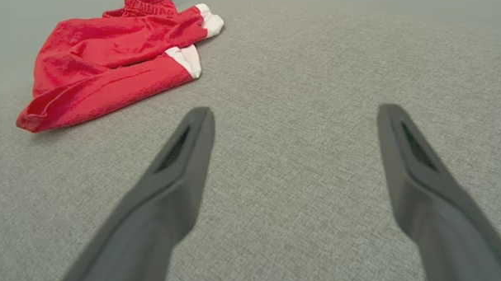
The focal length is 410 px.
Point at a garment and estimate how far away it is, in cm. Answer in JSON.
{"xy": [117, 57], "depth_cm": 44.0}
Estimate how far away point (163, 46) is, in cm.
44.7
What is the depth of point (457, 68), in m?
0.345
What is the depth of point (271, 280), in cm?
21.4
